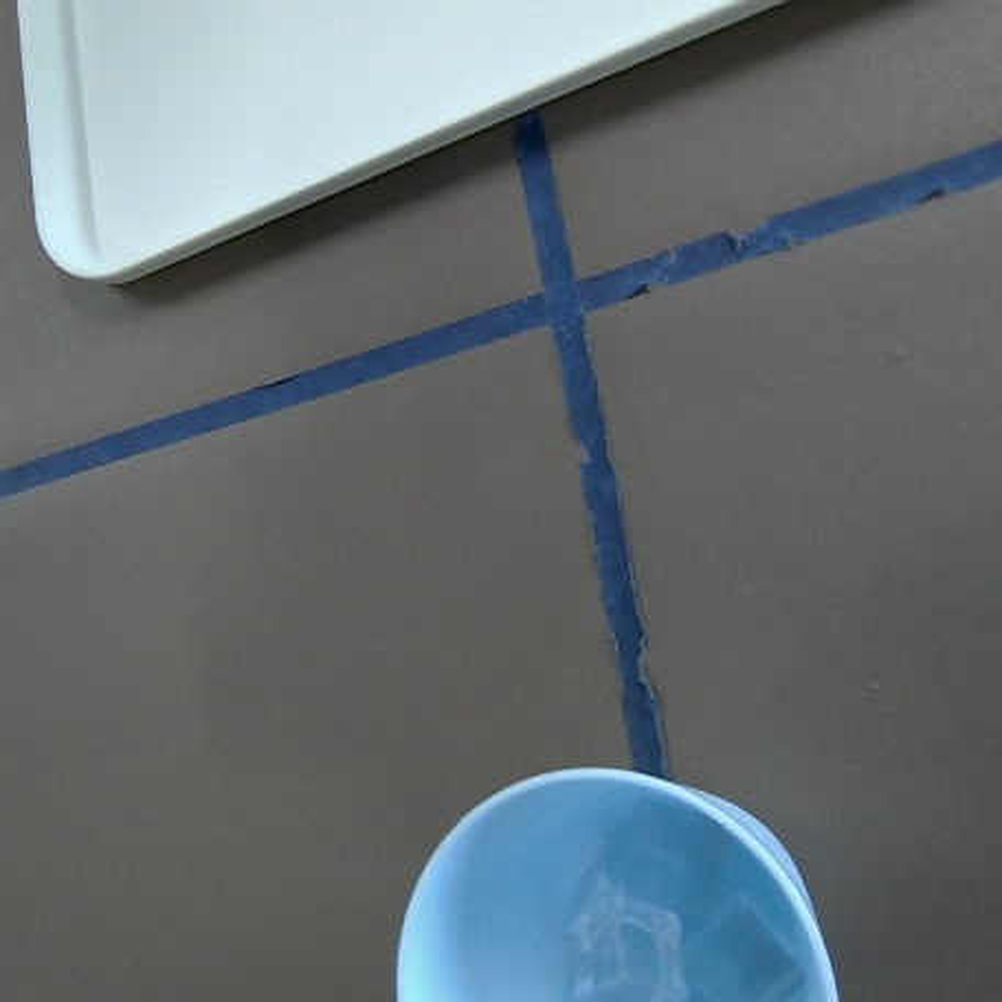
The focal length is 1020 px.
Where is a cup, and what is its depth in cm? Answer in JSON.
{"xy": [609, 910], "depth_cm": 22.9}
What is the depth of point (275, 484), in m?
0.313
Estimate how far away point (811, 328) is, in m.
0.258
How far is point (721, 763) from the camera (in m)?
0.250
